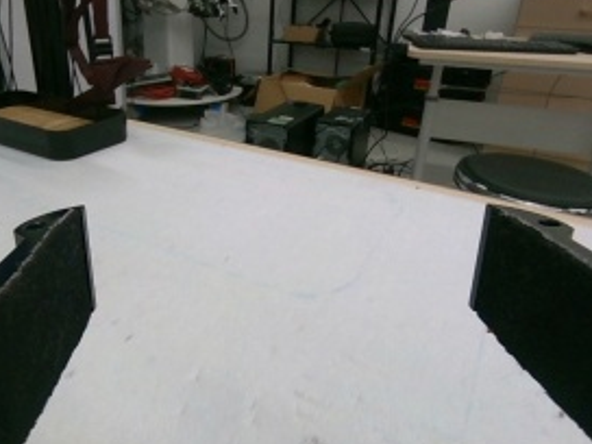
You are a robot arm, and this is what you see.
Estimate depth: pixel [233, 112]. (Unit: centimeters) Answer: about 316.9 cm
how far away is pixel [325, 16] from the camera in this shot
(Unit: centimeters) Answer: about 330.1 cm
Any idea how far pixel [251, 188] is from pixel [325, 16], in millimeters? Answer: about 3231 mm
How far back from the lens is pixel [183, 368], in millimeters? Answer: about 209 mm
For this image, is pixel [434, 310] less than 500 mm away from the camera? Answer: yes
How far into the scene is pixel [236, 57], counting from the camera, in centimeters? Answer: about 352.7 cm
